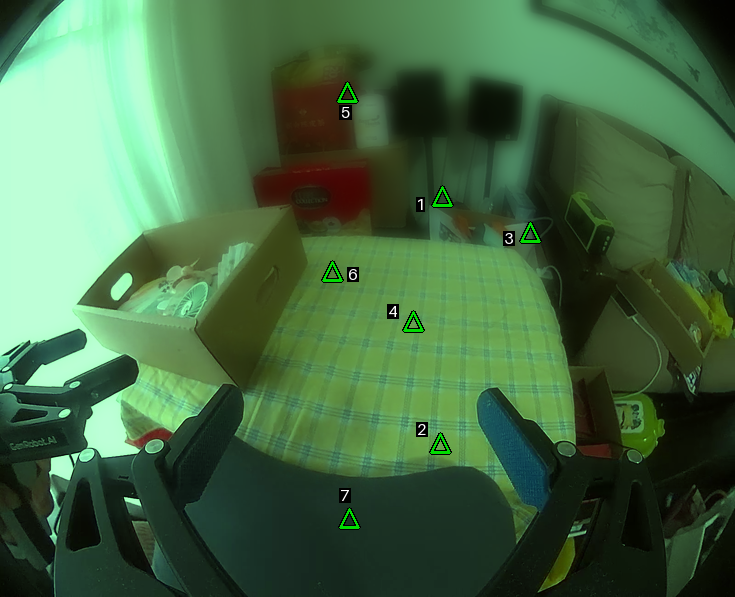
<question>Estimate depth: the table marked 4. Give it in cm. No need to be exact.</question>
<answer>36 centimetres</answer>
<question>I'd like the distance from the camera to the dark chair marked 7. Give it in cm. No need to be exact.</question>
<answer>17 centimetres</answer>
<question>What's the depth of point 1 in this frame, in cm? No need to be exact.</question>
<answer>113 centimetres</answer>
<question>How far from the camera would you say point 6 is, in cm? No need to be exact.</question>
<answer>45 centimetres</answer>
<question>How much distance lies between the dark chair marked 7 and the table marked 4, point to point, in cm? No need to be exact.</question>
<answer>25 centimetres</answer>
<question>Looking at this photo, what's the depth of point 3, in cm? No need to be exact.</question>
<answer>77 centimetres</answer>
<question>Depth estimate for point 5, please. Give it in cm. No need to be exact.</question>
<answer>62 centimetres</answer>
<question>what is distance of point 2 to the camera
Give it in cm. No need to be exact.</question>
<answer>24 centimetres</answer>
